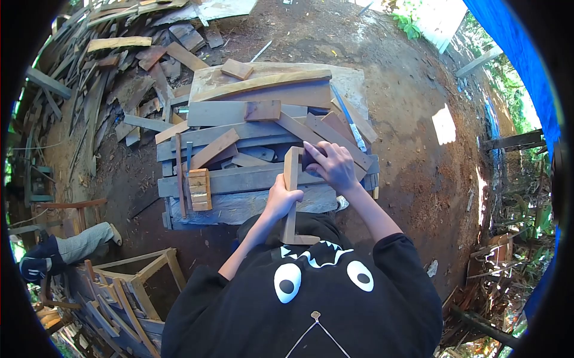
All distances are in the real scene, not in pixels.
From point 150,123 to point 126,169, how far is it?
1099mm

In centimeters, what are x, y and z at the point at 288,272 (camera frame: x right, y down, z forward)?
(0.5, 12.4, 23.5)

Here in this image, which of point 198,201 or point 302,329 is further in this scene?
point 198,201

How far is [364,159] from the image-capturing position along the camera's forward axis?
2.254 feet

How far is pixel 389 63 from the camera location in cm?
153.2

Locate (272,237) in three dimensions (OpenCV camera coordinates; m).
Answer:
(-0.029, 0.131, 0.429)

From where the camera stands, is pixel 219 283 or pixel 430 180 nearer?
pixel 219 283

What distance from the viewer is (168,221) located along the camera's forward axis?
71.1 cm

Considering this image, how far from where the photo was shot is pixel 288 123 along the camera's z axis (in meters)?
0.669

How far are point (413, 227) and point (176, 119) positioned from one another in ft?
7.074

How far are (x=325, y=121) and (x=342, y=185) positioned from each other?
36.1cm

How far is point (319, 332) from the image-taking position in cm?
15.4

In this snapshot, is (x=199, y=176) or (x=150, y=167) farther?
(x=150, y=167)

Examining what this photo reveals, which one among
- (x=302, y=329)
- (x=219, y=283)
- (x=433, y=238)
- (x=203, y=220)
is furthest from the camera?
(x=433, y=238)

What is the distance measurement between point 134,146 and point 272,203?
171.9 centimetres

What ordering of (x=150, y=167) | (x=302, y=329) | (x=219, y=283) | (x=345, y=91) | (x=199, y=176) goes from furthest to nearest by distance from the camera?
(x=150, y=167) → (x=345, y=91) → (x=199, y=176) → (x=219, y=283) → (x=302, y=329)

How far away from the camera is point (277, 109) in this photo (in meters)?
0.644

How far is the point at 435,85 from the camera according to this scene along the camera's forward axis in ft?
5.311

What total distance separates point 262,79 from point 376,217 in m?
0.673

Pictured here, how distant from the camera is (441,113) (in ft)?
5.278

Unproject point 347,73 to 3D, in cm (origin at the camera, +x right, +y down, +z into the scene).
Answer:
(31.6, -55.3, 76.3)

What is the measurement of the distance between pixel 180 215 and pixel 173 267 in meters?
0.791

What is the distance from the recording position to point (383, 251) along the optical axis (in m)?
0.327
